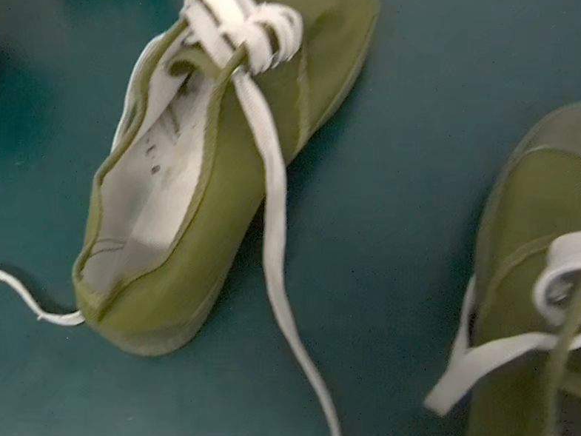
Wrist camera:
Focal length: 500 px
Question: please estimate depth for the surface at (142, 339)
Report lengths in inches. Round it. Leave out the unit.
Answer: 9

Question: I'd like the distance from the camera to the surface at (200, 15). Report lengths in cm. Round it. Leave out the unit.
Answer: 24

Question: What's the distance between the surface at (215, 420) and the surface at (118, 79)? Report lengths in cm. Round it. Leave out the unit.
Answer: 22

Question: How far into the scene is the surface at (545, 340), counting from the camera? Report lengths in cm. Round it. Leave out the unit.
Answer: 20

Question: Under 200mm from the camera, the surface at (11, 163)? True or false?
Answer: false

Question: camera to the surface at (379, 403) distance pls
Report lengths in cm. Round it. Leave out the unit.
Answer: 26

